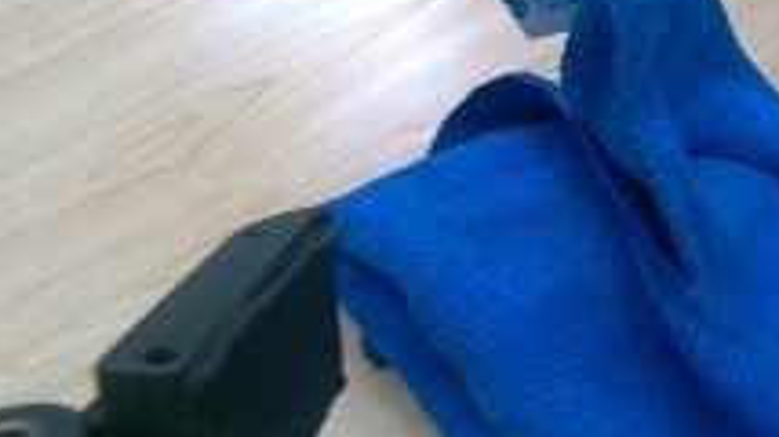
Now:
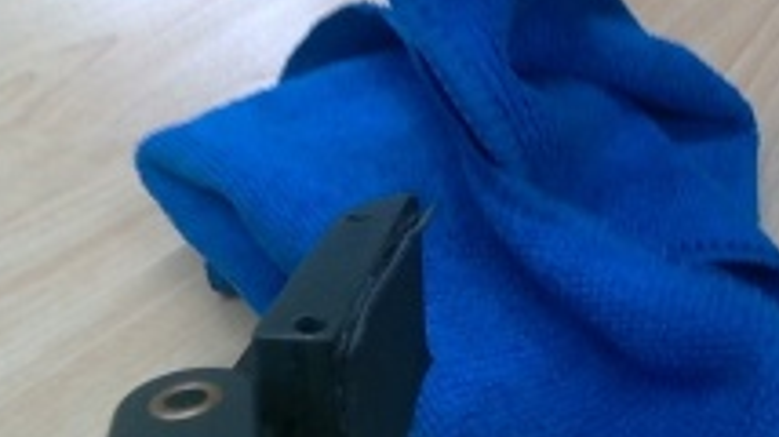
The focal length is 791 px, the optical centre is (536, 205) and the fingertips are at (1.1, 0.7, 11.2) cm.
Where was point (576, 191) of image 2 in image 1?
[743, 290]
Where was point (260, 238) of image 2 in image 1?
[430, 333]
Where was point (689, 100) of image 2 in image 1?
out of view
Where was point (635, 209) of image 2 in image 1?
out of view
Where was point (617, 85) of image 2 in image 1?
[774, 167]
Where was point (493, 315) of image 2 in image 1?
[663, 433]
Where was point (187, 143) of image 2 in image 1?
[356, 218]
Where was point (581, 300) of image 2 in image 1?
[770, 434]
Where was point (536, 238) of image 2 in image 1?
[722, 359]
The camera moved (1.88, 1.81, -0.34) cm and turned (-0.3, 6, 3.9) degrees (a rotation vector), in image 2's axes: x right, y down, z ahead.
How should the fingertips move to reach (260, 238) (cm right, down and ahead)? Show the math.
In image 1: (430, 333)
Lens distortion: small
Corrected for the turn = (430, 333) rotated by (0.3, -6, -3.9) degrees = (353, 341)
Shift in y = 341 - 238 = 103 px
Pixels from centre = 341 - 205 = 136 px
Depth = (focal length * move down - pixels from centre * move ahead) / shift = (791 * 1.81 - 136 * (-0.34)) / 103 = (1431.71 - (-46.24)) / 103 = 1477.95 / 103 = 14.3 cm
Right of the camera = (x - centre x) * depth / focal length = (260 - 536) * 14.3 / 791 = -5.0 cm
Down from the camera = (y - centre y) * depth / focal length = (238 - 205) * 14.3 / 791 = 0.6 cm
From the fingertips = (right, down, depth) - fingertips = (-5.0, 0.6, 14.3) - (1.1, 0.7, 11.2) = (-6.1, -0.1, 3.1) cm
Between the fingers? no
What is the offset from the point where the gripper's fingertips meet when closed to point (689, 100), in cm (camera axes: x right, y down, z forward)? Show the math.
In image 1: out of view, so can't triangulate
Estimated depth: about 18.8 cm
Right of the camera = (x - centre x) * depth / focal length = (689 - 536) * 18.8 / 791 = 3.6 cm
Down from the camera = (y - centre y) * depth / focal length = (100 - 205) * 18.8 / 791 = -2.5 cm
From the fingertips = (right, down, depth) - fingertips = (3.6, -2.5, 18.8) - (1.1, 0.7, 11.2) = (2.5, -3.2, 7.6) cm
Between the fingers? no
